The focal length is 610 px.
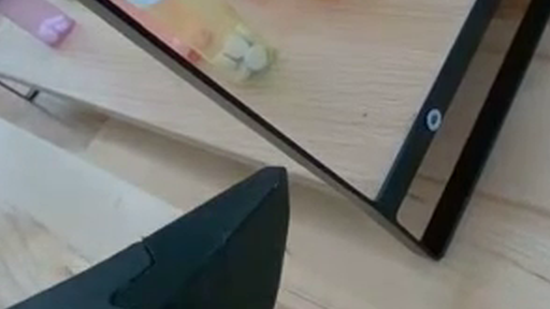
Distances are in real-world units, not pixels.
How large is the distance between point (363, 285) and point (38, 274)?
0.183 m

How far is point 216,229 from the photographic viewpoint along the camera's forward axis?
0.278ft

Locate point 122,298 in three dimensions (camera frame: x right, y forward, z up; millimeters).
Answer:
(-15, 68, -14)

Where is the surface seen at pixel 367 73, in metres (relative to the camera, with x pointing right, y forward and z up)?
(0.029, 0.191, 0.025)

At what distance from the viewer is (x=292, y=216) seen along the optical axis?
10.81 inches

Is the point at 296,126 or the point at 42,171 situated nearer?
the point at 296,126

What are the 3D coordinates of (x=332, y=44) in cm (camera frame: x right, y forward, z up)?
(2.0, 20.9, 3.8)

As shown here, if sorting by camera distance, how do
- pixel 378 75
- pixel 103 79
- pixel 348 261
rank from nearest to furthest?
1. pixel 378 75
2. pixel 348 261
3. pixel 103 79

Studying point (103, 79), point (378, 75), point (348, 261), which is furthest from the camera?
point (103, 79)

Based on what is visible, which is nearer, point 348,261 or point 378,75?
point 378,75

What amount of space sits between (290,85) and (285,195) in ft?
0.353

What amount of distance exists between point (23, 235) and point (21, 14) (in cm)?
12.3

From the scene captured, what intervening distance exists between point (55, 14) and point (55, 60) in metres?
0.032

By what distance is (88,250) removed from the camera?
32.7 cm

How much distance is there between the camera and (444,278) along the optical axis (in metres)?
0.214

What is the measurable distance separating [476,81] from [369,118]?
7.7 cm

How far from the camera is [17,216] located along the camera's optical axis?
38.0 cm

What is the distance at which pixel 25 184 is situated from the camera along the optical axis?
1.290ft

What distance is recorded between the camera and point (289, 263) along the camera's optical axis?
263 millimetres

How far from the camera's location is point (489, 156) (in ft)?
0.734

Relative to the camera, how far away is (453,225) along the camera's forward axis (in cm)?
22.0

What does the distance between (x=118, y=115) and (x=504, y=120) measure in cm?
17.3

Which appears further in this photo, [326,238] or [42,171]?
[42,171]
